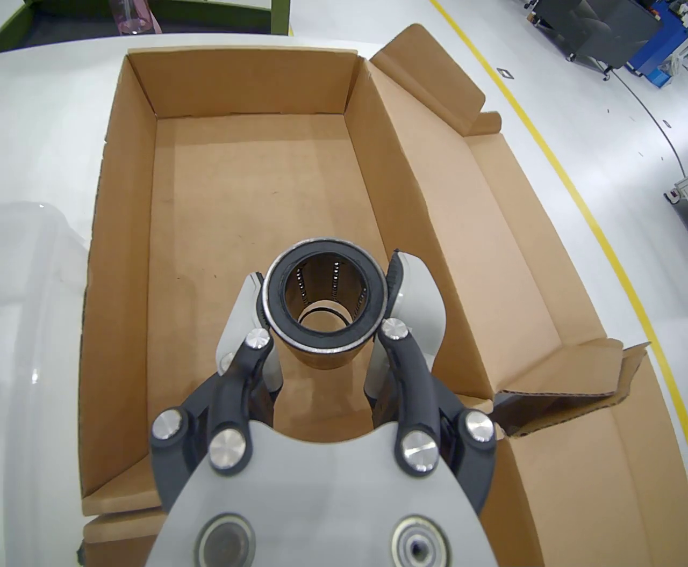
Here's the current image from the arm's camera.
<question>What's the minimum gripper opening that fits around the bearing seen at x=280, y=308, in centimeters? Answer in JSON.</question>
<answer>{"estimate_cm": 5.0}</answer>
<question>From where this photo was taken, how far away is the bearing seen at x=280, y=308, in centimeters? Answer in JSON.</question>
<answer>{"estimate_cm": 10.3}</answer>
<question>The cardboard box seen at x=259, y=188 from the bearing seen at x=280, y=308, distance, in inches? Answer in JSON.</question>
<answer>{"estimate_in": 7.1}</answer>
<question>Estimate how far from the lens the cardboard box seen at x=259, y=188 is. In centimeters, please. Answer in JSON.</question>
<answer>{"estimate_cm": 24.6}</answer>
